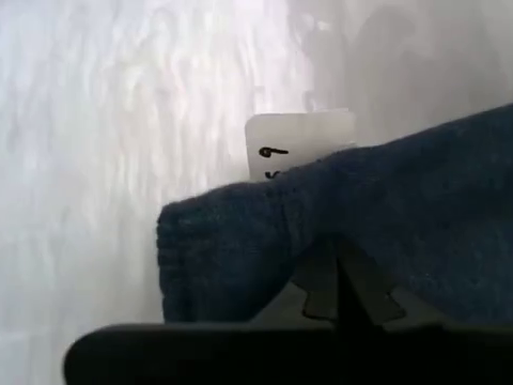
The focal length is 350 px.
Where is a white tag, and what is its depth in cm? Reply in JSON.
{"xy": [291, 138], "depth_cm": 13.9}
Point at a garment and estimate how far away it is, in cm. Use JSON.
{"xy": [485, 206], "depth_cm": 12.3}
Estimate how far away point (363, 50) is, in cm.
15.2
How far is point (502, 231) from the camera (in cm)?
12.3
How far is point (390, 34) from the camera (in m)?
0.156
